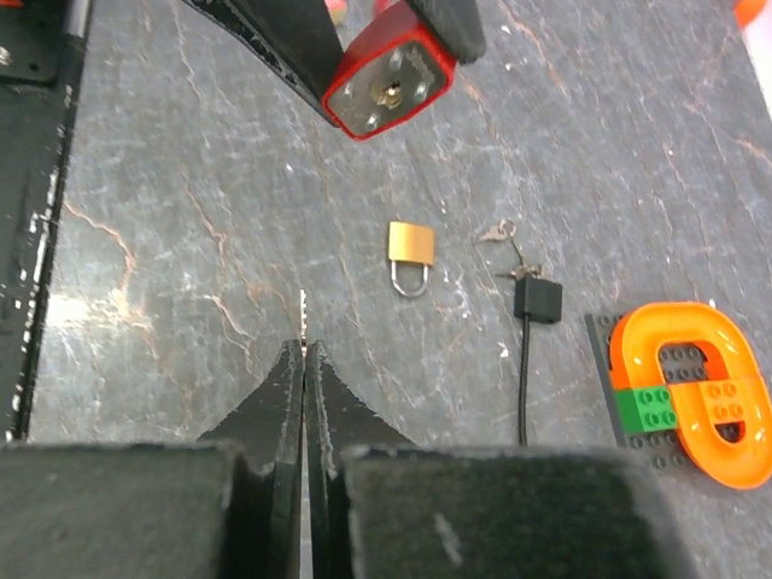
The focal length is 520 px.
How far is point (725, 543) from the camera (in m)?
0.396
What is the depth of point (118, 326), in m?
0.344
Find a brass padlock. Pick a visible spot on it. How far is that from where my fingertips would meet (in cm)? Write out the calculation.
Where the fingertips would meet: pixel (305, 350), depth ~ 15.0 cm
Brass padlock: pixel (410, 238), depth ~ 40.0 cm
Ahead = object depth - fingertip depth = 40.0 - 15.0 = 25.0 cm
Right of the fingertips ~ 7.8 cm
Down from the fingertips ~ -5.7 cm
Total distance = sqrt(ahead**2 + right**2 + down**2) = sqrt(25.0**2 + 7.8**2 + (-5.7)**2) = 26.8 cm
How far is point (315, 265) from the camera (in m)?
0.389
